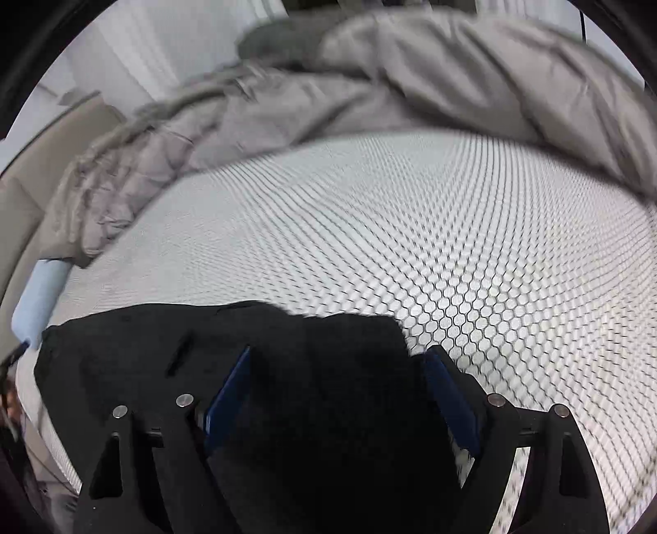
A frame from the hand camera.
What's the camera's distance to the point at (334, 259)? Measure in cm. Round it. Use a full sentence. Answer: The point at (334, 259) lies at roughly 22cm from the camera.
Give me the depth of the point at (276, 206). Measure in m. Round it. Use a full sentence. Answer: From the lens, the point at (276, 206) is about 0.30m away.
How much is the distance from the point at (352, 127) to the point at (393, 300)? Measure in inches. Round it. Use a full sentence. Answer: The point at (352, 127) and the point at (393, 300) are 13in apart.
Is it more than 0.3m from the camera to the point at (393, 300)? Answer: no
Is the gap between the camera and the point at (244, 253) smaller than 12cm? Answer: no
